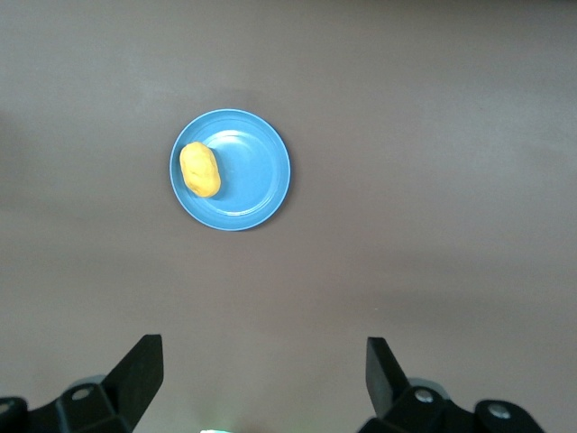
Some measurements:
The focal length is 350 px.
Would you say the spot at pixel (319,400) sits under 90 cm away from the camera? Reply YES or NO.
YES.

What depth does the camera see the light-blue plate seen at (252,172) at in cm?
59.1 cm.

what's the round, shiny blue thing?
It's a plate.

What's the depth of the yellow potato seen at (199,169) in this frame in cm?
54.3 cm.

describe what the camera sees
A round blue plate with a yellow, potato-like object on its left side sits on a plain greyish surface, with two black gripper fingers at the bottom of the view.

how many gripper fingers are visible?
Two gripper fingers are visible.

